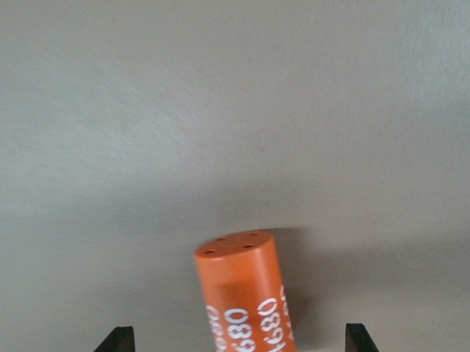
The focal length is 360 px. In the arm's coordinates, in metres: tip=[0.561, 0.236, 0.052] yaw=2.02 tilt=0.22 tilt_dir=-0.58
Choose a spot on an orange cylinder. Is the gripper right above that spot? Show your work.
Orange cylinder: at (244, 315)
Spot straight below the gripper: (254, 305)
Offset right in the picture ≈ -0.005 m
Offset up in the picture ≈ -0.005 m
Picture right, in the arm's axes = (cos(yaw), sin(yaw)) = (cos(2.02), sin(2.02)) = (-0.434, 0.901)
Picture up, in the arm's axes = (-sin(yaw), cos(yaw)) = (-0.901, -0.434)
Move = offset right * picture right + offset up * picture up = -0.005 * (-0.434, 0.901) + (-0.005) * (-0.901, -0.434) = (0.007, -0.002) m
Goal = tip + move = (0.561, 0.236) + (0.007, -0.002) = (0.568, 0.234) m
Distance to move = sqrt(0.007^2 + (-0.002)^2) = 0.007 m
Lined up (within 0.02 m)? 0.007 < 0.02, so yes
